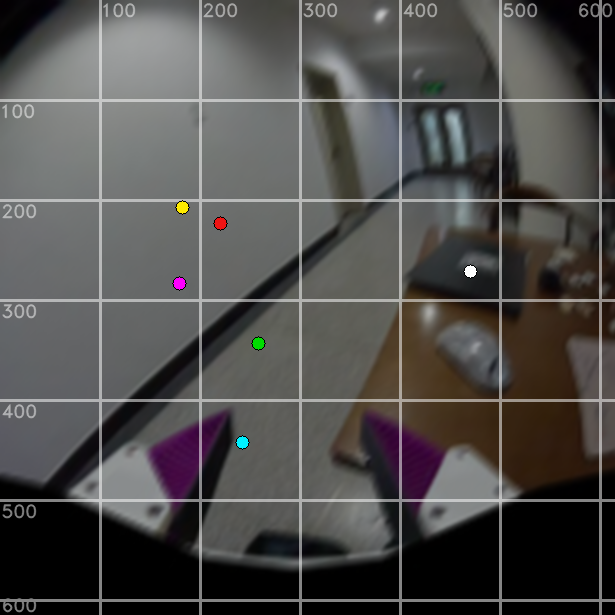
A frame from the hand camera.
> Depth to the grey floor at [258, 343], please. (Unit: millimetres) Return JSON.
{"value_mm": 1749}
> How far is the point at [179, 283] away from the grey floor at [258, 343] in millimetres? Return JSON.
{"value_mm": 628}
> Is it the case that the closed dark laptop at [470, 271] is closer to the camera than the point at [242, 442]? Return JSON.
{"value": true}
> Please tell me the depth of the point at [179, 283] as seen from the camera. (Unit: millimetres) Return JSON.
{"value_mm": 1541}
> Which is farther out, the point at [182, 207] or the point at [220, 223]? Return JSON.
{"value": "point at [220, 223]"}
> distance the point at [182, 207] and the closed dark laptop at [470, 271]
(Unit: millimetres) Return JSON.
{"value_mm": 1536}
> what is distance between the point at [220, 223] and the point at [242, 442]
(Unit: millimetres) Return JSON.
{"value_mm": 1351}
